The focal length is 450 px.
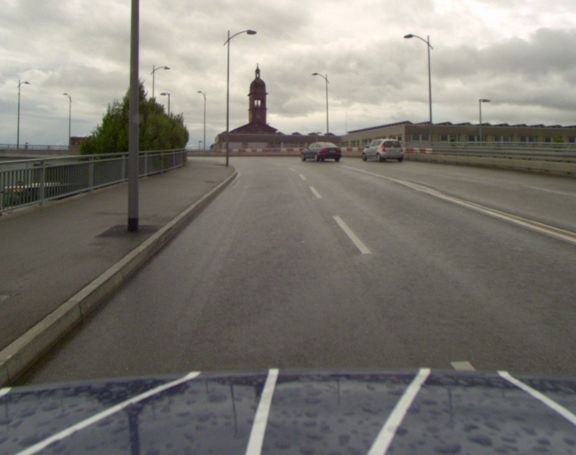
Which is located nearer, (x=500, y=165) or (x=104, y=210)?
(x=104, y=210)

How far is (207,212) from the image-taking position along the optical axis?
36.0ft

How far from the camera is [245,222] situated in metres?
9.54

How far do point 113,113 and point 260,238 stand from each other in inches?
519

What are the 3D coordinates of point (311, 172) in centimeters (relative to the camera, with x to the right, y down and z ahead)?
(122, -282, 2274)

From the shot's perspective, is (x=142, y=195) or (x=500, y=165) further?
(x=500, y=165)

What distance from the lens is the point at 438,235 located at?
307 inches

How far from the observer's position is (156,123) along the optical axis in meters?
18.5

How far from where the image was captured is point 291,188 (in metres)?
15.7

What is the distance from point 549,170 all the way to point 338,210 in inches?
485

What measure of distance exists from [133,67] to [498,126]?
75.7 metres

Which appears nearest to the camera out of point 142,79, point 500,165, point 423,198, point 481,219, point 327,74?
point 481,219

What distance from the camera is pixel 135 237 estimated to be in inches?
281

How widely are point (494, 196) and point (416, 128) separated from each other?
58597mm

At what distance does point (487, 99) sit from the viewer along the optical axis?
31284 millimetres

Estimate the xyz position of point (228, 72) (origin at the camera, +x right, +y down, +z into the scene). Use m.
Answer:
(-3.69, -9.57, 26.55)

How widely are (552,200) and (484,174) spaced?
7951 millimetres

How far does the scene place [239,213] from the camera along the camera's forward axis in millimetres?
10676

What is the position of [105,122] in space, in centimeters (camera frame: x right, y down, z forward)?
(-768, -438, 1815)

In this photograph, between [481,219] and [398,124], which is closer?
[481,219]

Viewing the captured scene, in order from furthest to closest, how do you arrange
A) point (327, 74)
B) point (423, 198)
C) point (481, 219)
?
1. point (327, 74)
2. point (423, 198)
3. point (481, 219)

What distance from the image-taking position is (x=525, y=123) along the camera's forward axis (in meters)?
74.5

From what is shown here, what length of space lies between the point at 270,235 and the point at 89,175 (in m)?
6.04
